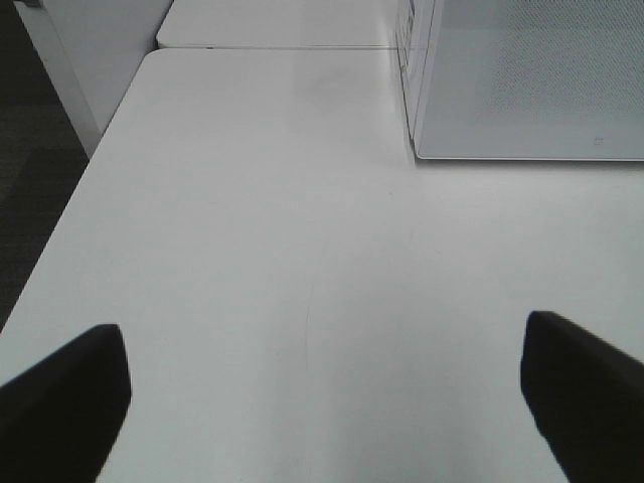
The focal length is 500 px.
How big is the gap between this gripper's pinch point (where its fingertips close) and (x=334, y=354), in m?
0.276

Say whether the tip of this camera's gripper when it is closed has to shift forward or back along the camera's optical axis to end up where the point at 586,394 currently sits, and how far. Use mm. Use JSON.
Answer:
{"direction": "back", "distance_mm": 25}

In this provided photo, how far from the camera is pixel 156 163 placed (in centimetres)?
54.7

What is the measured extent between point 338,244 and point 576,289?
0.675 ft

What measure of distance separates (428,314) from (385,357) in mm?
54

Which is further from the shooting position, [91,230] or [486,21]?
[91,230]

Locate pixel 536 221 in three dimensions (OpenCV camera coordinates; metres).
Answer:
(0.206, 0.002, 0.475)

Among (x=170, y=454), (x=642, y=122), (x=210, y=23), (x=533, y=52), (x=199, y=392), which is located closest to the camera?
(x=170, y=454)

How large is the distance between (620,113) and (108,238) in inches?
19.67

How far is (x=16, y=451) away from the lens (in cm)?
7.9

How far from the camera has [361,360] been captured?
38.3 centimetres

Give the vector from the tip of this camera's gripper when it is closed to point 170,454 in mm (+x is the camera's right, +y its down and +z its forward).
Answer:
(-102, 128, 220)

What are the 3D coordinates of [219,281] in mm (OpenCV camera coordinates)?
(-88, 54, 438)

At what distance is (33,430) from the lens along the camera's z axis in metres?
0.084

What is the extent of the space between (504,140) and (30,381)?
19.28 inches

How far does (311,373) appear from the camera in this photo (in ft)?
1.237

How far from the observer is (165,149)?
1.850 ft

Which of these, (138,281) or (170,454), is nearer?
(170,454)

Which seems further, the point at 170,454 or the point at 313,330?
the point at 313,330

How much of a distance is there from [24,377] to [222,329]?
31.9cm

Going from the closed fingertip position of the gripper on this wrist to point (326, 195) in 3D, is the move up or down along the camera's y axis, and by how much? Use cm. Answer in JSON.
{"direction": "up", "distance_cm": 5.6}

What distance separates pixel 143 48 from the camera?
2.293 feet

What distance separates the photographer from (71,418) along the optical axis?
9.6 centimetres

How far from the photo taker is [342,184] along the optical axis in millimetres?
517

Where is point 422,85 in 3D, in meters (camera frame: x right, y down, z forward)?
(0.097, -0.128, 0.476)

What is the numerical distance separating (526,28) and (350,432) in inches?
13.79

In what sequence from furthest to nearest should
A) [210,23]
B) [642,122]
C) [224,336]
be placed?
[210,23], [642,122], [224,336]
